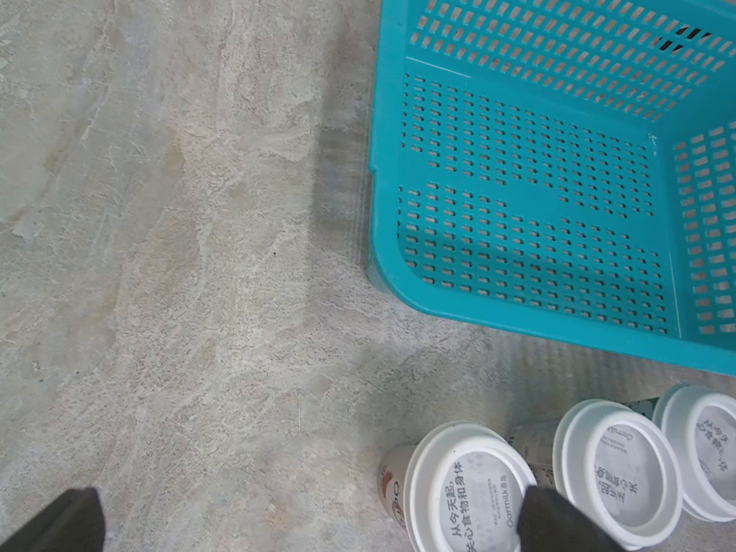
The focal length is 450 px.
pixel 494,77 vs pixel 714,501 farther: pixel 494,77
pixel 563,23 depth (mm): 357
pixel 196,529 vs pixel 645,15 farther: pixel 645,15
farthest of pixel 119,46 and pixel 611,296: pixel 611,296
